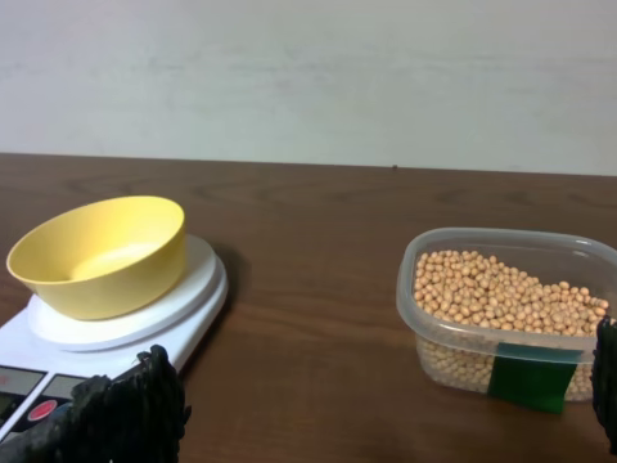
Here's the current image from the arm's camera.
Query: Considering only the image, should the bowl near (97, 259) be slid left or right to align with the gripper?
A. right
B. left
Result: A
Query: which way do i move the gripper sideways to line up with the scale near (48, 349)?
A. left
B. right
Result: A
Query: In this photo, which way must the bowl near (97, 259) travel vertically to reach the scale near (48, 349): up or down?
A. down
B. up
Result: A
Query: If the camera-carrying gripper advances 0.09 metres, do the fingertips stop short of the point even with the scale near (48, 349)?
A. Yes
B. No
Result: A
